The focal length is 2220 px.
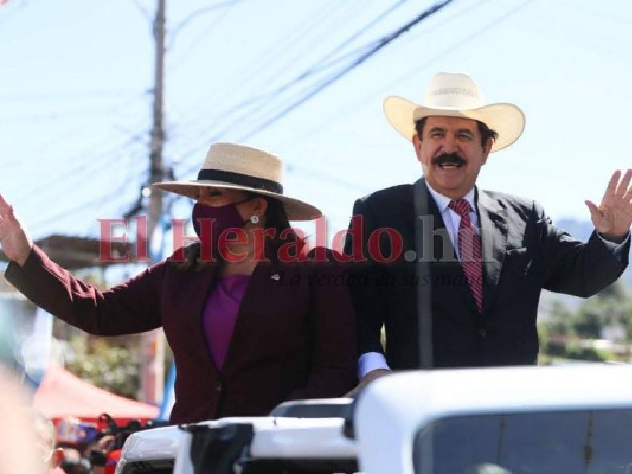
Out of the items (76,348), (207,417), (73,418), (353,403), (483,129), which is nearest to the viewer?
(353,403)

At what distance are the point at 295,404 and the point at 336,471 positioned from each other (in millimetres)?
210

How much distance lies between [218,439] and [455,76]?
164 inches

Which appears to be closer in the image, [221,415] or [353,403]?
[353,403]

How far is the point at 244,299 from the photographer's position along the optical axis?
7.38m

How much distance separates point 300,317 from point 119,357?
41.3 m

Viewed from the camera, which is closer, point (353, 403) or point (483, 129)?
point (353, 403)

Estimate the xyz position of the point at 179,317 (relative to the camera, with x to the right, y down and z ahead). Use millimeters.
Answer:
(-453, 266, 7351)

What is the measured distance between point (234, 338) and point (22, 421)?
3.93 m

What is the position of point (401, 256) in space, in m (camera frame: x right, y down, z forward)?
(0.31, 0.07, 8.01)

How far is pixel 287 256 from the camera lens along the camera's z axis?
777 cm

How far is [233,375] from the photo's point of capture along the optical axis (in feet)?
23.8

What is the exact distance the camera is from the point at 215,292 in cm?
750

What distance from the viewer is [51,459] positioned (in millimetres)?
9733

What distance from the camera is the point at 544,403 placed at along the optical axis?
15.1 feet

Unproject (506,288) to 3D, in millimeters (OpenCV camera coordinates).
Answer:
(685, 184, 7973)

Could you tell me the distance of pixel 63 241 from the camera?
37.1 metres

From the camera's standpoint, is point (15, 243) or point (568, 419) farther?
point (15, 243)

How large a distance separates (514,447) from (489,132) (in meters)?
4.11

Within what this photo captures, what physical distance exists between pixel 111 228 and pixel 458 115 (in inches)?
230

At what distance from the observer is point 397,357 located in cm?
780

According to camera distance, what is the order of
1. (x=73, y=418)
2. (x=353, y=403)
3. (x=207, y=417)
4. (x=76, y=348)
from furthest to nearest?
1. (x=76, y=348)
2. (x=73, y=418)
3. (x=207, y=417)
4. (x=353, y=403)

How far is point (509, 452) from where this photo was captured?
15.0 ft
